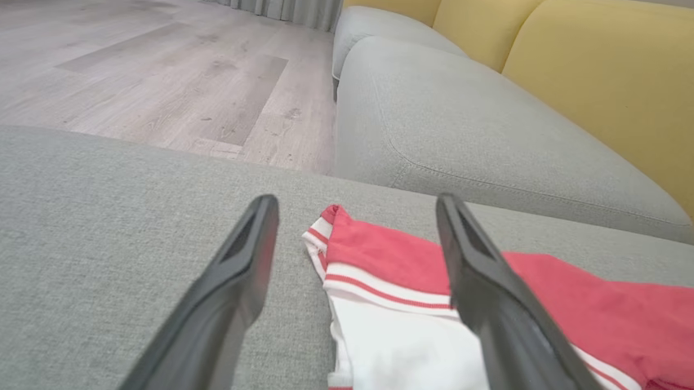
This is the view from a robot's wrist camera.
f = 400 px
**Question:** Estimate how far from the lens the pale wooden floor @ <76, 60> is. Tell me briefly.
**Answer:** Around 143.9 cm.

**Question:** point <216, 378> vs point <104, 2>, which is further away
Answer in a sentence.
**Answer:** The more distant is point <104, 2>.

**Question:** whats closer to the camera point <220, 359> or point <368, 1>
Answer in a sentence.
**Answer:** Point <220, 359> is closer to the camera.

